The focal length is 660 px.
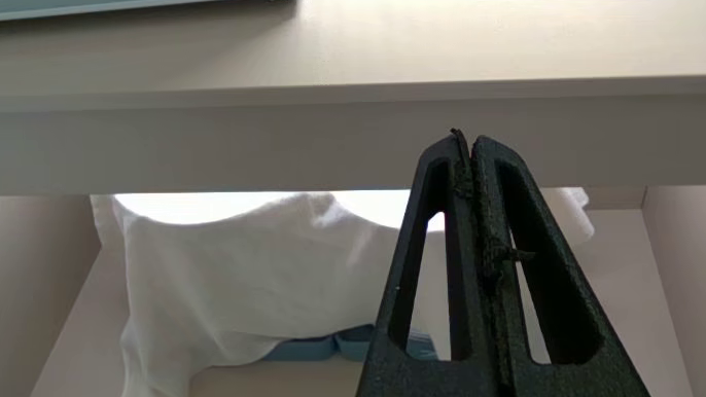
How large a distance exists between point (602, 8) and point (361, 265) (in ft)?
1.188

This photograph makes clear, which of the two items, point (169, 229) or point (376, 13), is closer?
point (376, 13)

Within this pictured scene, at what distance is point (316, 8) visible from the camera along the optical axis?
49.3 centimetres

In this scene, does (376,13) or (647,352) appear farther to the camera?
(647,352)

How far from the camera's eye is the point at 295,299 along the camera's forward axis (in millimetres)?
768

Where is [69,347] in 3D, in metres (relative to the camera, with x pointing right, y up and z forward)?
(-0.373, -0.197, 0.922)

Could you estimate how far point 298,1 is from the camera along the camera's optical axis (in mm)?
502

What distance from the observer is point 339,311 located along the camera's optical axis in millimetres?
767

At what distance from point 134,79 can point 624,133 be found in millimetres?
327

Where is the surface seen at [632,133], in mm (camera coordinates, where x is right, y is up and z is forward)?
(187, 44, 431)

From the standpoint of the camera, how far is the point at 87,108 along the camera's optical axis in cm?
46.0

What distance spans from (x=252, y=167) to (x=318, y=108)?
0.250 ft

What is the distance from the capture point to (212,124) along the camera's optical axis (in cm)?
46.0

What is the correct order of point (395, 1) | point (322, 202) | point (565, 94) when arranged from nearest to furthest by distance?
point (565, 94) → point (395, 1) → point (322, 202)

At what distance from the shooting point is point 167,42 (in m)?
0.481

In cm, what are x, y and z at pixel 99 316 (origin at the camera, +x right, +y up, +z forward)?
(-34.4, -16.1, 94.8)

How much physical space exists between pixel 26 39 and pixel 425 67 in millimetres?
293

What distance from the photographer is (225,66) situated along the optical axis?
0.454 m

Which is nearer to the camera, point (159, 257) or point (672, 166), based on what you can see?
point (672, 166)

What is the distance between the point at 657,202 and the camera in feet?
2.947

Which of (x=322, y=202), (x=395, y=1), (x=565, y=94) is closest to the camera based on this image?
(x=565, y=94)

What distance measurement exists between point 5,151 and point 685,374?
0.755m

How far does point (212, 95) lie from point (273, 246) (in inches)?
12.20
